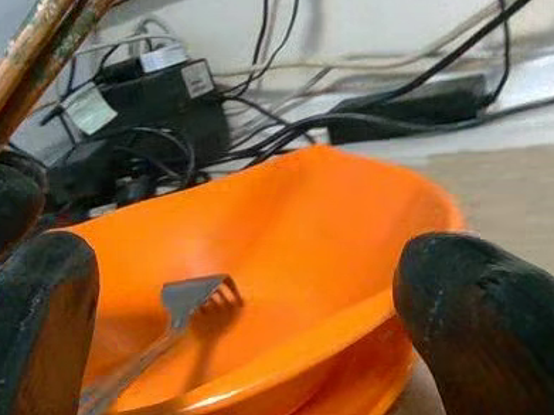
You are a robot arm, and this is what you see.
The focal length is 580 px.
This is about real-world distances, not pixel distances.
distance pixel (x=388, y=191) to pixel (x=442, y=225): 4.8 cm
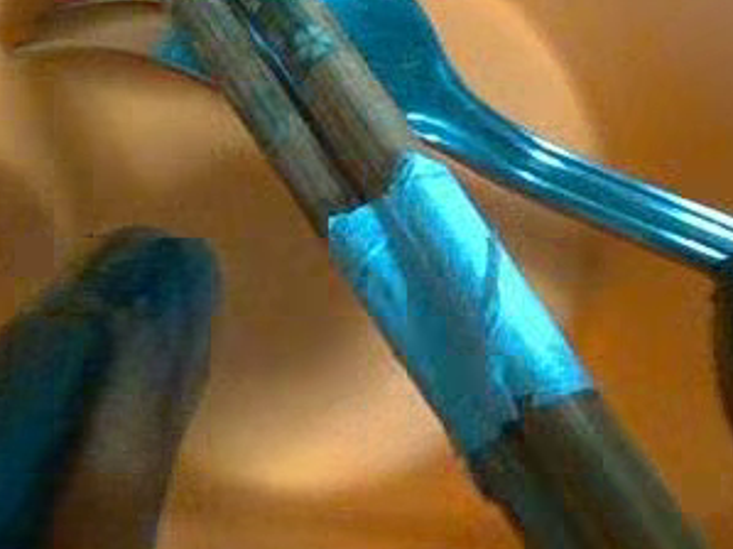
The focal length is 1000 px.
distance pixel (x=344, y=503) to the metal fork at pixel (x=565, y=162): 5.9 cm
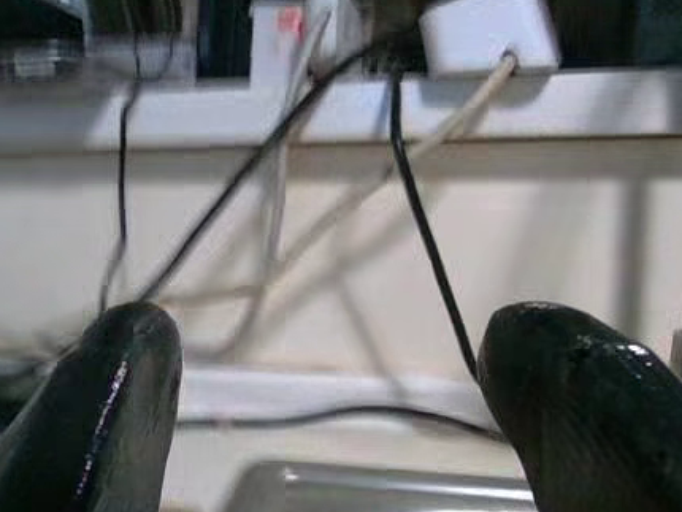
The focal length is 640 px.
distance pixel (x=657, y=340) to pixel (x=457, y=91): 21.1 cm
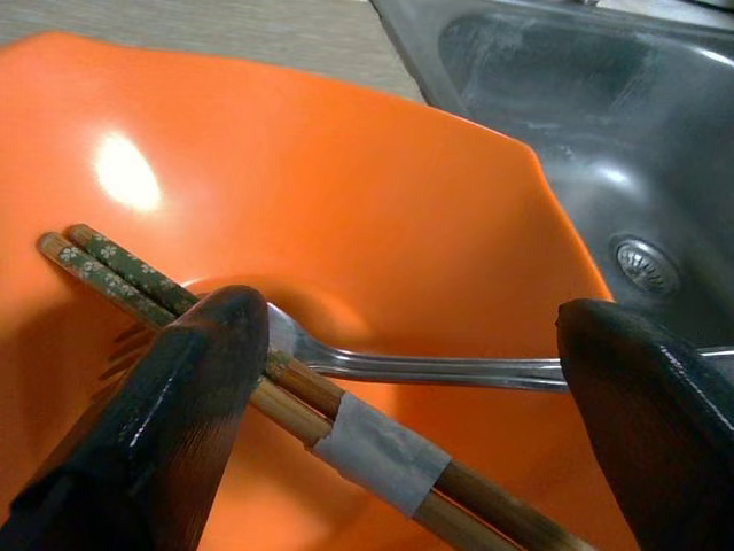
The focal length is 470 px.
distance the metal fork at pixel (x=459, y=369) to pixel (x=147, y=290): 9.3 cm
